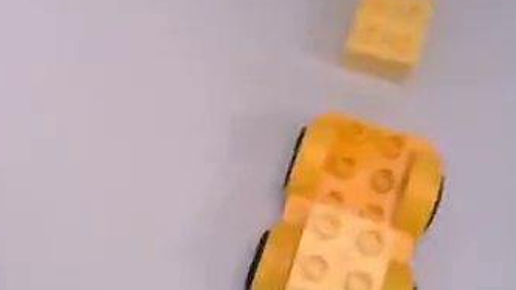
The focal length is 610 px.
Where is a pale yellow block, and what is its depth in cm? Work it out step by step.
Pixel: (383, 47)
Opposite edges: (353, 20), (423, 41)
Apparent size = sqrt((423 - 353)**2 + (41 - 20)**2) = 73 px
Real size ~ 3.2 cm
Depth = focal length * real size / apparent size = 610 * 3.2 / 73 = 26.7 cm
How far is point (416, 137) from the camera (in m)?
0.250
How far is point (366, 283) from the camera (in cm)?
21.2
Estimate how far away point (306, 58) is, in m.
0.297
